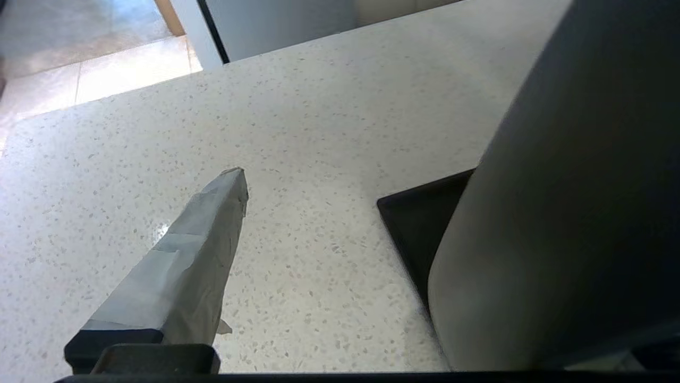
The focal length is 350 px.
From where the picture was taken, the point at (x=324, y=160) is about 0.302 metres away.
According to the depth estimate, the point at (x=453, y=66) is 0.360 metres from the camera.
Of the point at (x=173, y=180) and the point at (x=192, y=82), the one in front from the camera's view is the point at (x=173, y=180).
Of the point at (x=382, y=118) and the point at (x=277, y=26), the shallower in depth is the point at (x=382, y=118).
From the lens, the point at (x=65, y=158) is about 0.335 metres away.
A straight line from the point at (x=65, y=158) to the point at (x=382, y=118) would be 0.312 metres long.
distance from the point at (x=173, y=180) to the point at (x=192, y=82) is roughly 0.138 metres
